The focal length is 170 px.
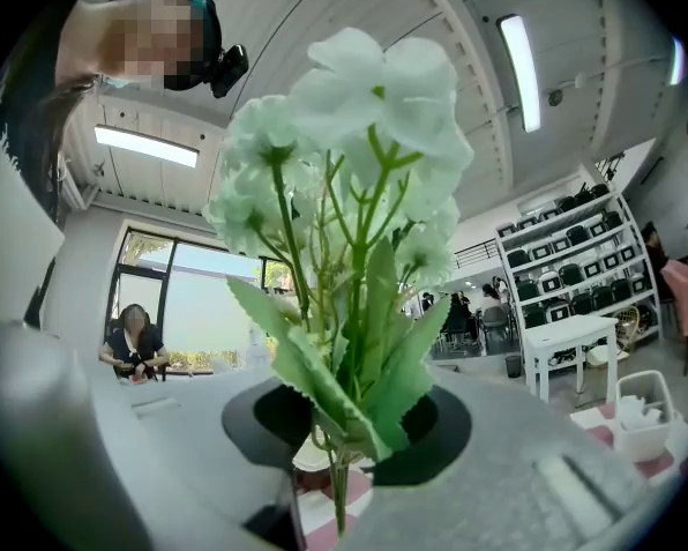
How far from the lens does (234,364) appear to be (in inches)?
100.84

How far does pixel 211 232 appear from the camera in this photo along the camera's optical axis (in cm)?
251.2

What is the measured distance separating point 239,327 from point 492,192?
493.2 cm

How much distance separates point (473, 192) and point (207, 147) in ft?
12.432

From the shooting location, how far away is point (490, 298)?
255.0 centimetres

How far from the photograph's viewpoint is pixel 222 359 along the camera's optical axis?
7.269 ft

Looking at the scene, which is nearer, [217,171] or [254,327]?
[217,171]

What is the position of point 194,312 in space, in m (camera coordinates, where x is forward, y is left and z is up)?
(2.339, 2.450, -0.626)

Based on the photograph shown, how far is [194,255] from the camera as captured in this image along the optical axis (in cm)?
251.0

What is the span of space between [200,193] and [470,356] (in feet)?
16.140

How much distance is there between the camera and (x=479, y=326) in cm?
291.9

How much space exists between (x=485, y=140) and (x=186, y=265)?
4749 mm

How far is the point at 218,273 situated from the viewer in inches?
108.61

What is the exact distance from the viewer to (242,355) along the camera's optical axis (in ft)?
8.841

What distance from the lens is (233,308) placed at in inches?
110.37

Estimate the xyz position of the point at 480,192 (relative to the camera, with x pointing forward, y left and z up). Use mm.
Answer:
(2306, -2325, 1399)

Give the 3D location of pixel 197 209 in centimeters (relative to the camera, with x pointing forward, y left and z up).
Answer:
(218.8, 232.1, 101.7)

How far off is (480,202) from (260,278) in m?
4.274

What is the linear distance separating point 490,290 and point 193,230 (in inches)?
206.86
